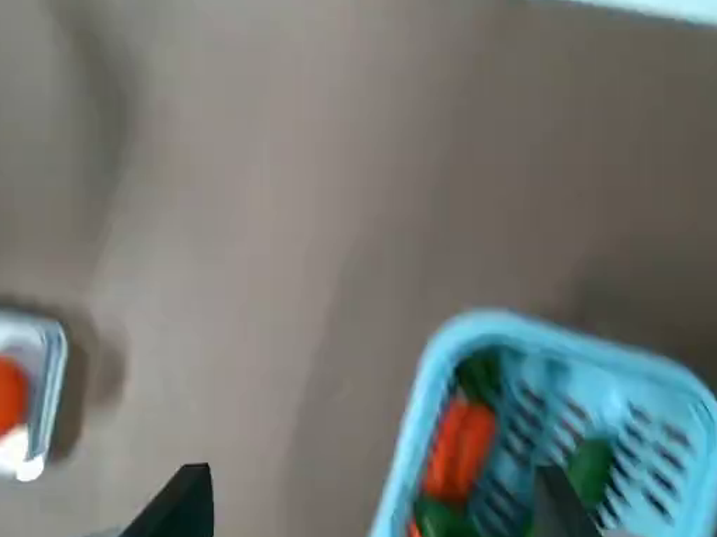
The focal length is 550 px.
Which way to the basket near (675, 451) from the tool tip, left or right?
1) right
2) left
1
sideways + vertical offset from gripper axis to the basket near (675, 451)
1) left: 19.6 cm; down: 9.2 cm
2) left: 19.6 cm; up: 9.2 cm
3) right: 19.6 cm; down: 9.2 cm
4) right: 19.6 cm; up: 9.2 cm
3
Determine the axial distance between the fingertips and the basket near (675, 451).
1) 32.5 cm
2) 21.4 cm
2
